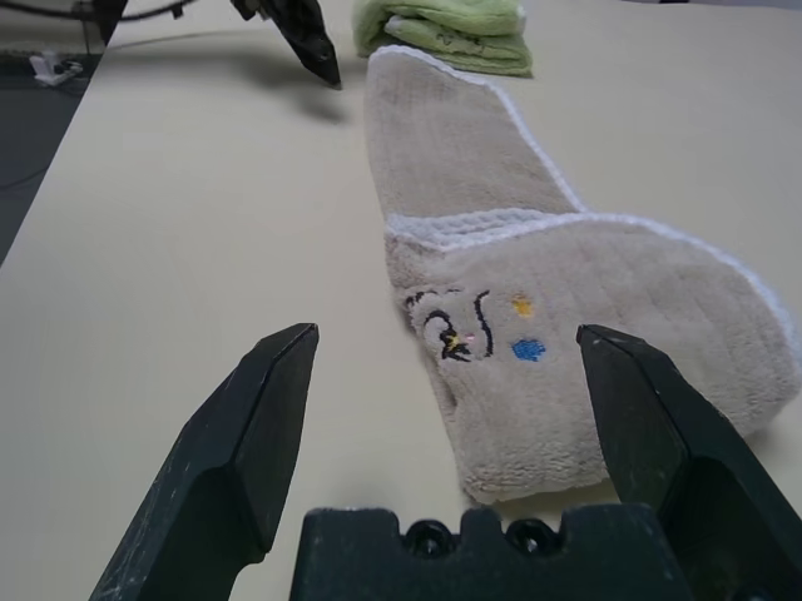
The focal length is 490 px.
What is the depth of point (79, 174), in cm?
29.3
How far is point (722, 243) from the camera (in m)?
0.320
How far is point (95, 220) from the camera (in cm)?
26.5
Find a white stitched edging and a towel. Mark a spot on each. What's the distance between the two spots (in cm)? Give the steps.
White stitched edging: at (385, 50), depth ≈ 42.7 cm
Towel: at (474, 36), depth ≈ 49.5 cm
Difference in the image plane ≈ 10.1 cm
Depth difference = 49.5 − 42.7 = 6.8 cm
Total distance = √(difference in the image plane² + depth difference²) = √(10.1² + 6.8²) = 12.2 cm
